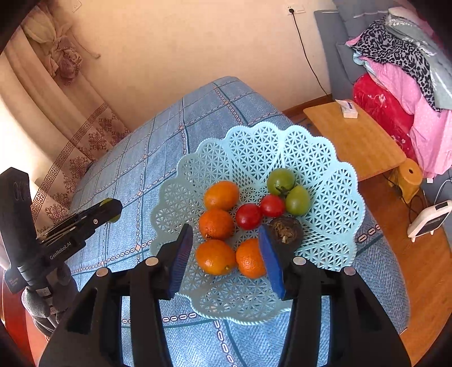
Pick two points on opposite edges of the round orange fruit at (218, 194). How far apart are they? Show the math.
Real span ~ 4.2 cm
Endpoints: (204, 194), (239, 196)
Span in the image = sqrt((239 - 204)**2 + (196 - 194)**2) = 35 px
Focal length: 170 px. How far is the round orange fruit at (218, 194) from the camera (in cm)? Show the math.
Distance = focal length * real span / span in the image = 170 * 4.2 / 35 = 20.4 cm
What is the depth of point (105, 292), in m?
0.051
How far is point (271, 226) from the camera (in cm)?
16.4
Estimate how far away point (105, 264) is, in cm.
27.1
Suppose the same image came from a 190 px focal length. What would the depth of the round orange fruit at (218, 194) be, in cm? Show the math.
Distance = focal length * real span / span in the image = 190 * 4.2 / 35 = 22.8 cm
